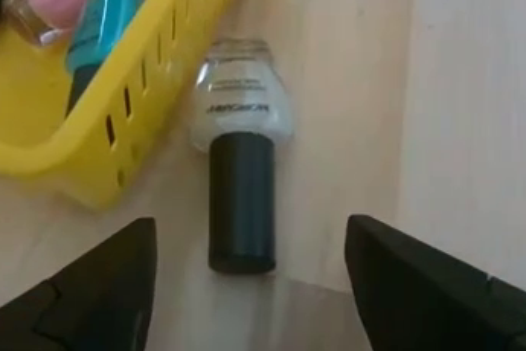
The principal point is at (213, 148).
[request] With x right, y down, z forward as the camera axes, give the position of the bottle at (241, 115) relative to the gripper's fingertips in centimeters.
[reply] (-0.3, -2.8, 1.7)
